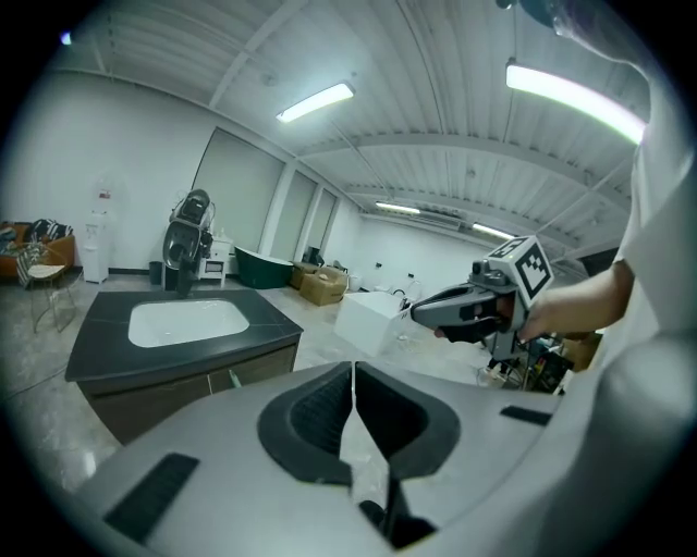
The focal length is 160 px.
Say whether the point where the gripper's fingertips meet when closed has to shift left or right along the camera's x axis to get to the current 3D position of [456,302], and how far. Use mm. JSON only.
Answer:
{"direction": "right", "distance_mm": 121}

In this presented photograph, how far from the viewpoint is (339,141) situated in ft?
7.359

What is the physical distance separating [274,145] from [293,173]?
2.251 ft

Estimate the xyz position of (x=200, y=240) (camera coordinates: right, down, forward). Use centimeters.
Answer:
(-150.3, -39.1, 129.1)

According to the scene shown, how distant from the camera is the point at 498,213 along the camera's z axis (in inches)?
96.14

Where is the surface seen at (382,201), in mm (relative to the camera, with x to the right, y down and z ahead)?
(821, -1994, 3917)

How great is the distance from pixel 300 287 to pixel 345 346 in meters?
1.868

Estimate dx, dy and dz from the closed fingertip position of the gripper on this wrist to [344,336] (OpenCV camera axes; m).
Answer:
(-0.090, 0.740, 2.094)

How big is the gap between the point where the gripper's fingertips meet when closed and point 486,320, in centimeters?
18.3

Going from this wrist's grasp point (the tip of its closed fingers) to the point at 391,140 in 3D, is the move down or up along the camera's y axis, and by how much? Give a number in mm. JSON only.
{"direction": "up", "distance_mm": 1946}

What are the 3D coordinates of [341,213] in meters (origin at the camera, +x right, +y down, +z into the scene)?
(-0.266, -1.919, 4.564)

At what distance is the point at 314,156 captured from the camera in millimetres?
2590

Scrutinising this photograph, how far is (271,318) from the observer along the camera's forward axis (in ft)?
2.246

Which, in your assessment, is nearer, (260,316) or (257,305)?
(260,316)

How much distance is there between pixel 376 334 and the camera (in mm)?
1955

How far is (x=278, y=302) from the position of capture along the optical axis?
8.561 feet

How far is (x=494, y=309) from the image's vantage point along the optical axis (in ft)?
0.540

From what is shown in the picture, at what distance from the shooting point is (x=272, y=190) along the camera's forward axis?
2.888 meters

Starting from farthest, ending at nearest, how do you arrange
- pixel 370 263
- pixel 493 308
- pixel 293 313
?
pixel 370 263 > pixel 293 313 > pixel 493 308

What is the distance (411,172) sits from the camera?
2592 mm

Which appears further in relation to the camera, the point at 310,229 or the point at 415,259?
the point at 415,259

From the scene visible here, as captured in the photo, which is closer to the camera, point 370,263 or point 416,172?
point 416,172

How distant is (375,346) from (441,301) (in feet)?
6.465

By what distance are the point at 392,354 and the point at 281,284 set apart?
249.4cm

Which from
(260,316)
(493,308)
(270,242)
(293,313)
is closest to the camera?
(493,308)

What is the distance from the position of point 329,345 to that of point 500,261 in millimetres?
2025

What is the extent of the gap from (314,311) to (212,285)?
1.727 meters
